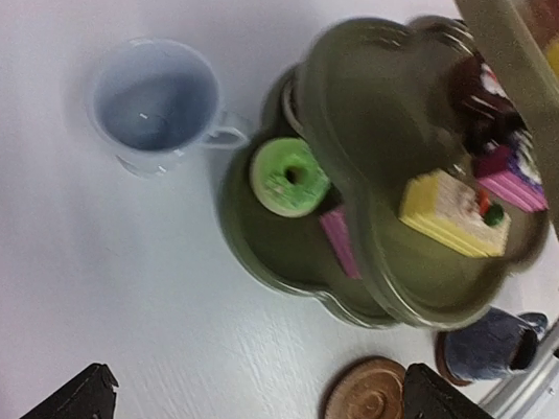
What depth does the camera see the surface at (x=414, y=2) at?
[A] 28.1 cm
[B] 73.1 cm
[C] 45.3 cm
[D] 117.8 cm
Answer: C
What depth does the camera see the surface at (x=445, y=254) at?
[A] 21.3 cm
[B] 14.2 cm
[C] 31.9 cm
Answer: A
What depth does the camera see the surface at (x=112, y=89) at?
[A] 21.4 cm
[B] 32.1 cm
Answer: A
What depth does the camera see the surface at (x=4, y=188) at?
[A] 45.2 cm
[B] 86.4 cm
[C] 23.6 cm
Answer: C
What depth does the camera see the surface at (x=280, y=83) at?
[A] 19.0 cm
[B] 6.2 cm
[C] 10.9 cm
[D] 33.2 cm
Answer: D
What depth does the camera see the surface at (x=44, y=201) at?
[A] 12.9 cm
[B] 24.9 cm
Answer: B
